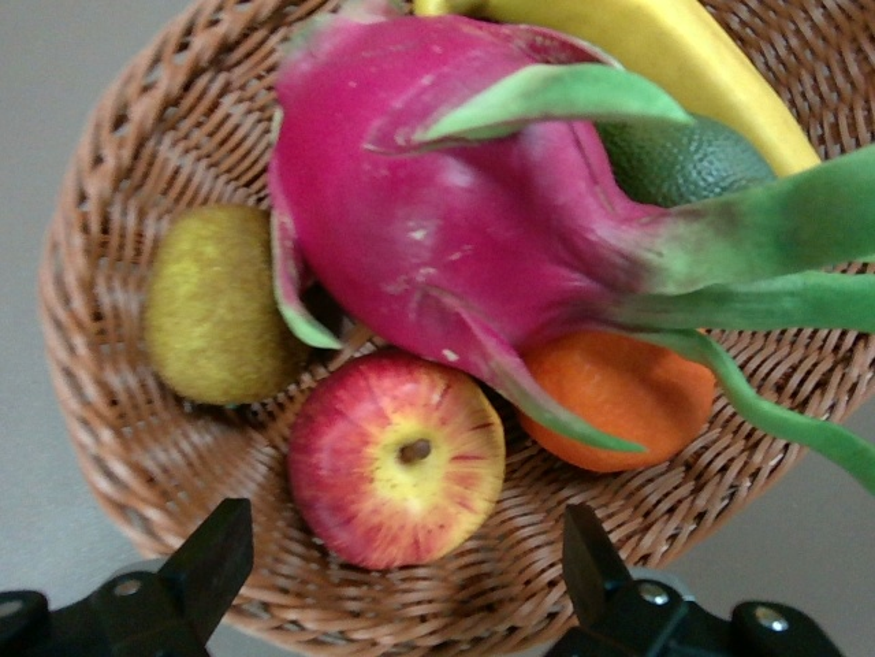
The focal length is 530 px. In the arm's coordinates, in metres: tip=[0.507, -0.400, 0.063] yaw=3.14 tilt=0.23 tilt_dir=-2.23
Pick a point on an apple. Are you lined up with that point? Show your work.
Apple: pixel (397, 460)
Where the gripper would land: (408, 535)
Error right in the picture ~ -0.004 m
Error up in the picture ~ 0.023 m
Picture right, in the arm's axes = (cos(yaw), sin(yaw)) = (cos(3.14), sin(3.14)) = (-1.000, 0.002)
Picture up, in the arm's axes = (-sin(yaw), cos(yaw)) = (-0.002, -1.000)
Move = error right * picture right + error up * picture up = -0.004 * (-1.000, 0.002) + 0.023 * (-0.002, -1.000) = (0.004, -0.023) m
Goal = tip + move = (0.507, -0.400) + (0.004, -0.023) = (0.511, -0.423) m
Distance to move = sqrt(0.004**2 + (-0.023)**2) = 0.023 m
Lined up (within 0.02 m)? 0.023 >= 0.02, so no
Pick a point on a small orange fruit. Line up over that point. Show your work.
Small orange fruit: pixel (624, 397)
Where the gripper would land: (408, 535)
Error right in the picture ~ 0.069 m
Error up in the picture ~ 0.041 m
Picture right, in the arm's axes = (cos(yaw), sin(yaw)) = (cos(3.14), sin(3.14)) = (-1.000, 0.002)
Picture up, in the arm's axes = (-sin(yaw), cos(yaw)) = (-0.002, -1.000)
Move = error right * picture right + error up * picture up = 0.069 * (-1.000, 0.002) + 0.041 * (-0.002, -1.000) = (-0.069, -0.041) m
Goal = tip + move = (0.507, -0.400) + (-0.069, -0.041) = (0.438, -0.441) m
Distance to move = sqrt((-0.069)**2 + (-0.041)**2) = 0.080 m
Lined up to begin with (within 0.02 m)? 0.080 >= 0.02, so no
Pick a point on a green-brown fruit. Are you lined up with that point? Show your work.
Green-brown fruit: pixel (218, 303)
Where the gripper would land: (408, 535)
Error right in the picture ~ -0.058 m
Error up in the picture ~ 0.073 m
Picture right, in the arm's axes = (cos(yaw), sin(yaw)) = (cos(3.14), sin(3.14)) = (-1.000, 0.002)
Picture up, in the arm's axes = (-sin(yaw), cos(yaw)) = (-0.002, -1.000)
Move = error right * picture right + error up * picture up = -0.058 * (-1.000, 0.002) + 0.073 * (-0.002, -1.000) = (0.058, -0.073) m
Goal = tip + move = (0.507, -0.400) + (0.058, -0.073) = (0.565, -0.473) m
Distance to move = sqrt(0.058**2 + (-0.073)**2) = 0.093 m
Lined up (within 0.02 m)? 0.093 >= 0.02, so no
